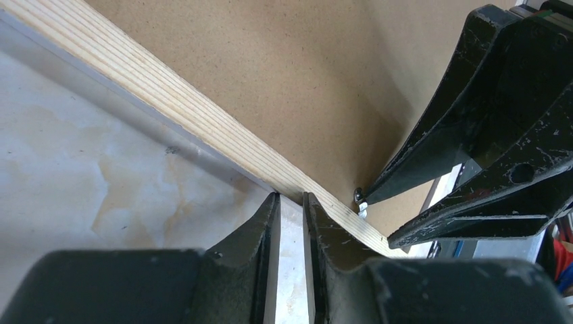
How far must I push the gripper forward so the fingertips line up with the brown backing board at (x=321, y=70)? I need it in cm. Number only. 5.7
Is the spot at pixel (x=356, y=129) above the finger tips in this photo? Yep.
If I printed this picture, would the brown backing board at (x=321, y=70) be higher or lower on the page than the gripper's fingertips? Higher.
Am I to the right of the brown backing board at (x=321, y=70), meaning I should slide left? Nope.
